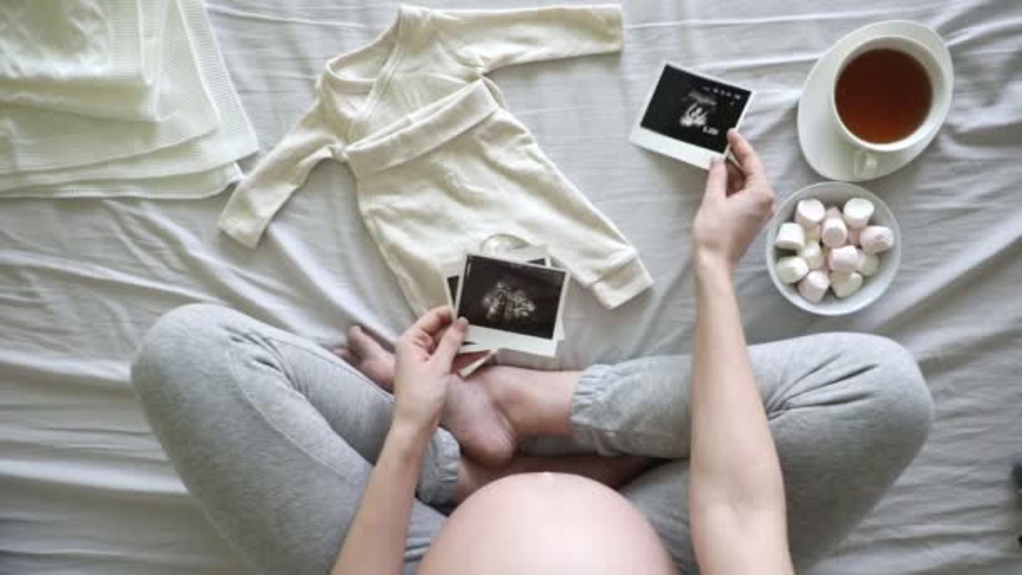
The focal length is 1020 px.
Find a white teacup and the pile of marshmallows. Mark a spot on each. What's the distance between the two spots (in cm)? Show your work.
White teacup: at (925, 126), depth ≈ 82.9 cm
Pile of marshmallows: at (834, 249), depth ≈ 82.7 cm
Gap in the image plane ≈ 12.5 cm
Depth gap = 82.9 - 82.7 = 0.2 cm
Straight-line distance = √(gap in the image plane² + depth gap²) = √(12.5² + 0.2²) = 12.5 cm
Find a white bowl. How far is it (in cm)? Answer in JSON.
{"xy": [868, 283], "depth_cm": 83.8}
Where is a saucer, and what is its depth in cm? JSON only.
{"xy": [822, 116], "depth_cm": 85.3}
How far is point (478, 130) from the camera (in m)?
0.874
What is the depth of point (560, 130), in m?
0.883
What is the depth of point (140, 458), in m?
0.887
